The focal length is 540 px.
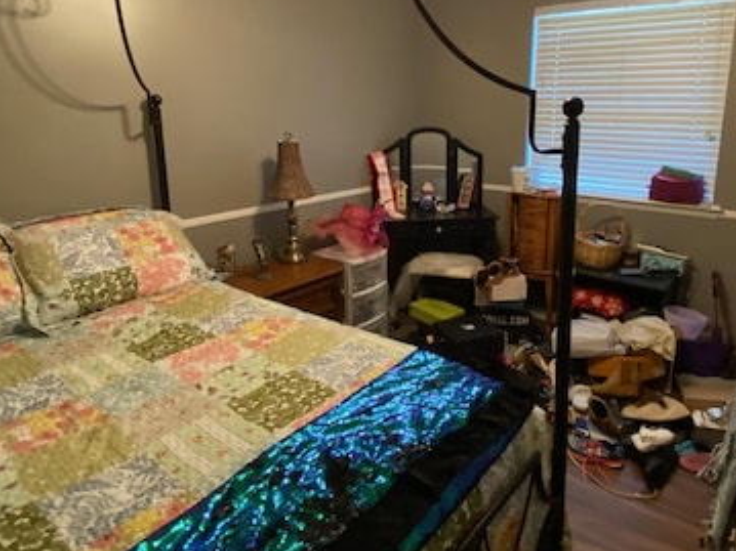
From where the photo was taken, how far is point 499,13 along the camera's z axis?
3.24 meters

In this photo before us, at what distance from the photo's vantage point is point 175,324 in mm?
1988

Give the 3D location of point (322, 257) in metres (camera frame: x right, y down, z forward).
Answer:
(-0.22, -0.12, 2.97)

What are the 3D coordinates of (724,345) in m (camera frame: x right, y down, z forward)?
(1.91, 0.37, 2.71)

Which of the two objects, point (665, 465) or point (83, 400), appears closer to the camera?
point (83, 400)

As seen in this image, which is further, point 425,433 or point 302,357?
point 302,357

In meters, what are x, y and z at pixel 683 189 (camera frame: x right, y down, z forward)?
(1.75, -0.48, 2.75)

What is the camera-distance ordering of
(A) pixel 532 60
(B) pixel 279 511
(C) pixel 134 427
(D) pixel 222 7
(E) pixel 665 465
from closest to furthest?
(B) pixel 279 511 → (C) pixel 134 427 → (E) pixel 665 465 → (D) pixel 222 7 → (A) pixel 532 60

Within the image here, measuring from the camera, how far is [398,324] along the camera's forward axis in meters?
3.35

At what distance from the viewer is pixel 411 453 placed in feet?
4.10

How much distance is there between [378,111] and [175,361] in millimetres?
2343

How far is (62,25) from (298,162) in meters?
1.14

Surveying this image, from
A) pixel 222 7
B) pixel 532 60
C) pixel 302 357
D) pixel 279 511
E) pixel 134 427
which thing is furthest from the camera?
pixel 532 60

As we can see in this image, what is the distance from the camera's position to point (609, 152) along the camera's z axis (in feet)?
10.1

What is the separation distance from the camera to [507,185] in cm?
354

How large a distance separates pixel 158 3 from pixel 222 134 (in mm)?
648

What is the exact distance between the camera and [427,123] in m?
3.84

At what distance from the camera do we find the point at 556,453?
141 cm

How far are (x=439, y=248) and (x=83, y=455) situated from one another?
2364mm

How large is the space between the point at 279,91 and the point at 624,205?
2.10m

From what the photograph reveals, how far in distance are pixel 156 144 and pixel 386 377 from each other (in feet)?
5.48

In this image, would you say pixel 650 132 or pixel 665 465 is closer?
pixel 665 465

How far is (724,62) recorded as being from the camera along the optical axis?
2.52 metres
